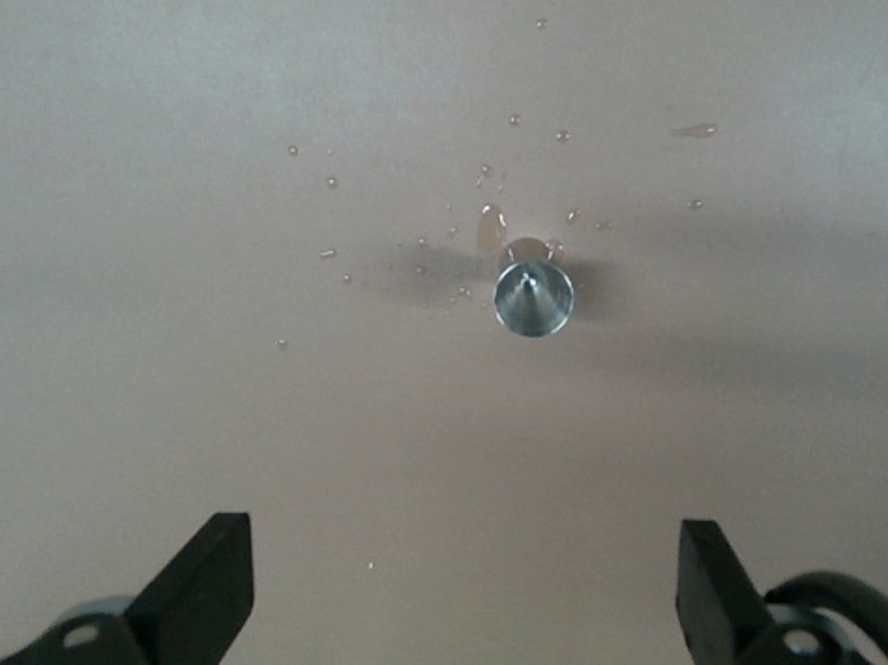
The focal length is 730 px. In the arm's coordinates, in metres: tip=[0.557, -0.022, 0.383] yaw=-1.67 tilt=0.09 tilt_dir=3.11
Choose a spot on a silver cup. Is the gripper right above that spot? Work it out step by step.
Silver cup: pixel (532, 296)
Going straight down, the gripper lands at: (495, 274)
Offset right in the image ≈ 0.026 m
Offset up in the image ≈ 0.005 m (measured parallel to the ground, though from here the point appears below the landing spot)
Image right, in the arm's axes = (cos(yaw), sin(yaw)) = (cos(-1.67), sin(-1.67)) = (-0.099, -0.995)
Image up, in the arm's axes = (-sin(yaw), cos(yaw)) = (0.995, -0.099)
Move = offset right × image right + offset up × image up = 0.026 × (-0.099, -0.995) + 0.005 × (0.995, -0.099) = (0.002, -0.026) m
Goal = tip + move = (0.557, -0.022) + (0.002, -0.026) = (0.559, -0.048) m
Distance to move = √(0.002² + (-0.026)²) = 0.026 m
Lined up (within 0.02 m)? 0.026 ≥ 0.02, so no
